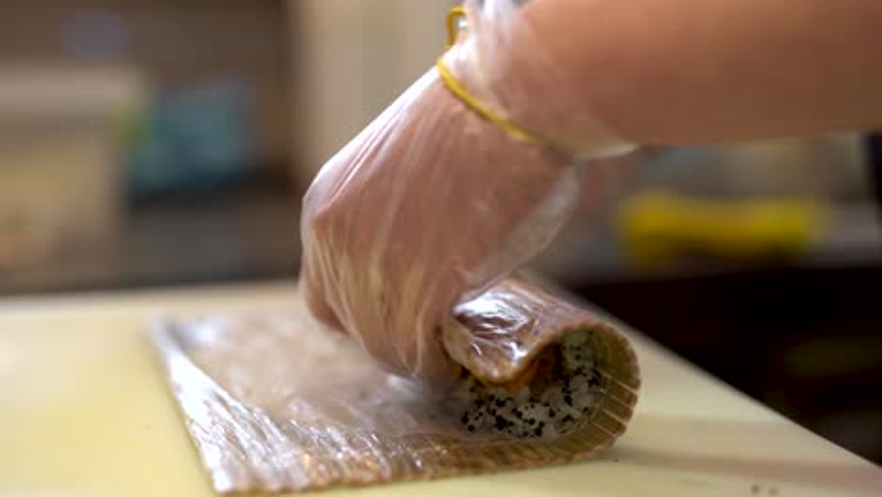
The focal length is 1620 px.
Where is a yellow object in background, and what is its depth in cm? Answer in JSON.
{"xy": [717, 226], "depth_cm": 181.9}
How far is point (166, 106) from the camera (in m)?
2.351
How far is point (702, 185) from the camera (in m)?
1.987
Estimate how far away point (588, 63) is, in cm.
100.0
